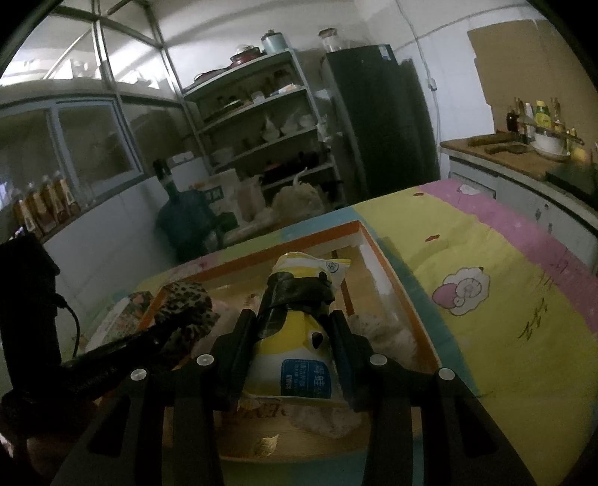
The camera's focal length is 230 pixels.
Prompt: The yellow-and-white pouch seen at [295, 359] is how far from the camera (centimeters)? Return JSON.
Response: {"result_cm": 8.9}

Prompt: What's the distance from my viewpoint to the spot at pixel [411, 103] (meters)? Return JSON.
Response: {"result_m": 1.342}

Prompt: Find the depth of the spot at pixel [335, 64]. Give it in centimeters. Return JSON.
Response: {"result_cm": 119.9}

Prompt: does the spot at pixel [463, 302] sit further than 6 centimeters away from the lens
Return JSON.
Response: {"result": true}

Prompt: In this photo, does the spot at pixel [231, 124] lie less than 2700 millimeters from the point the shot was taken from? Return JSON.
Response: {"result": true}

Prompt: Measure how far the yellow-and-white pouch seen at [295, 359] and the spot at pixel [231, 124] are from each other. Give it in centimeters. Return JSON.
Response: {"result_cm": 215.8}

